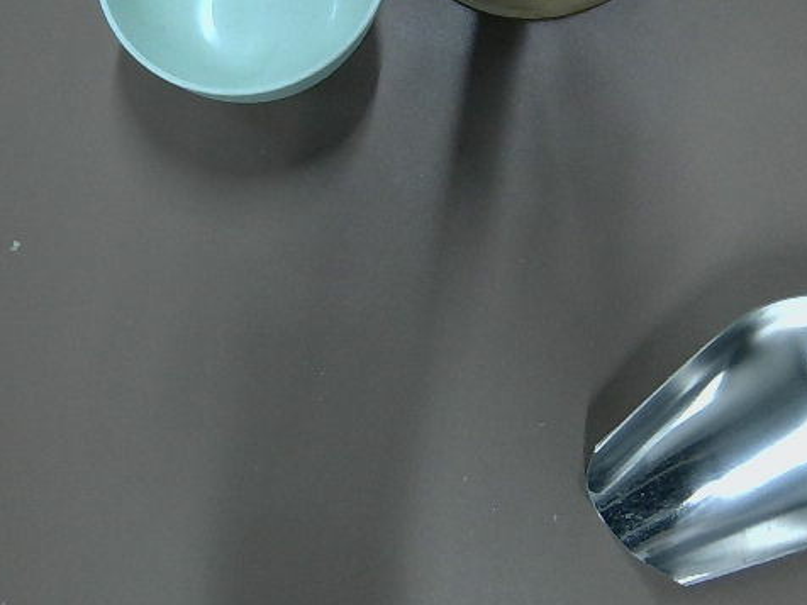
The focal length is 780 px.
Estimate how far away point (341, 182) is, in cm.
38.7
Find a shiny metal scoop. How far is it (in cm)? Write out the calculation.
Position in the image: (753, 460)
Edge pixels: (719, 336), (791, 551)
Size in pixels = √((791 − 719)² + (551 − 336)²) = 227 px
Actual size ≈ 9.5 cm
Depth = focal length × actual size ÷ size in pixels = 780 × 9.5 ÷ 227 = 32.6 cm
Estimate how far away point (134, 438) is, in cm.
38.0
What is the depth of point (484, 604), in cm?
35.6
